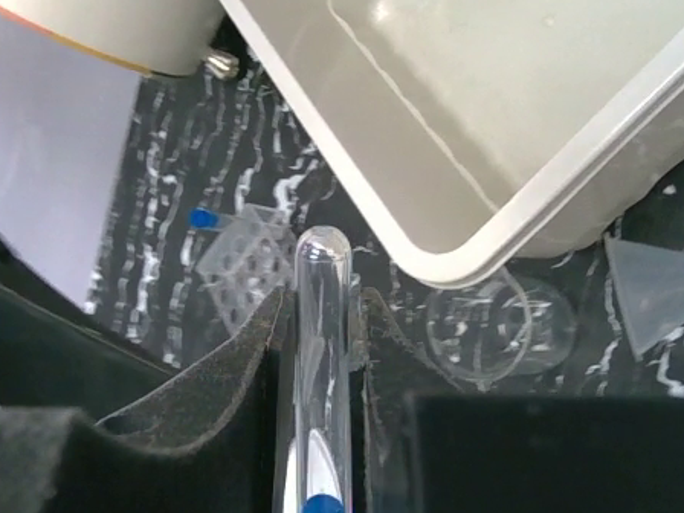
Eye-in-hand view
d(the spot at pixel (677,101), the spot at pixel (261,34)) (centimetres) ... 20.4
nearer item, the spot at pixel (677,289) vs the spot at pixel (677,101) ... spot at pixel (677,101)
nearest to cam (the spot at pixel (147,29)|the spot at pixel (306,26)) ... spot at pixel (306,26)
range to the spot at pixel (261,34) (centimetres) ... 34.0
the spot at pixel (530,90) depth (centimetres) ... 39.2
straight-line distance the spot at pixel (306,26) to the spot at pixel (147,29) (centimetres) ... 14.3
